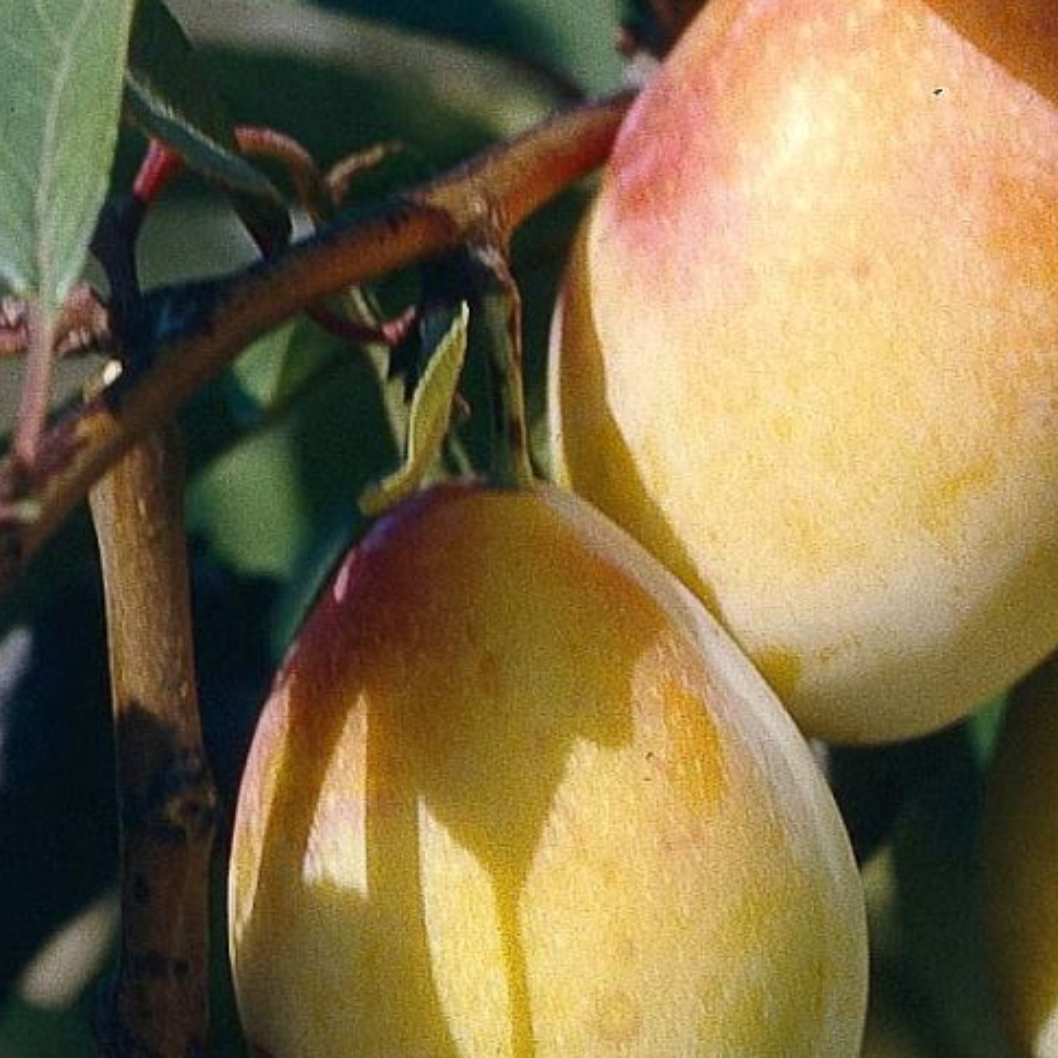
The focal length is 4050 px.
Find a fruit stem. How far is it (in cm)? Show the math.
Location: (502, 363)
Opposite edges: (489, 238), (515, 485)
Span in the image = √((515 − 489)² + (485 − 238)²) = 248 px
True span ≈ 1.4 cm
Distance from the camera = focal length × true span ÷ span in the image = 4050 × 1.4 ÷ 248 = 22.9 cm
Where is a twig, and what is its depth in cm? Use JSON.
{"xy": [158, 830], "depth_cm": 22.3}
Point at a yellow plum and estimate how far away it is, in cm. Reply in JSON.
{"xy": [537, 936], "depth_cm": 22.0}
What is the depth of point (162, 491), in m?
0.220
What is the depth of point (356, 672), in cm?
22.8
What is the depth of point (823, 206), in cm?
23.8
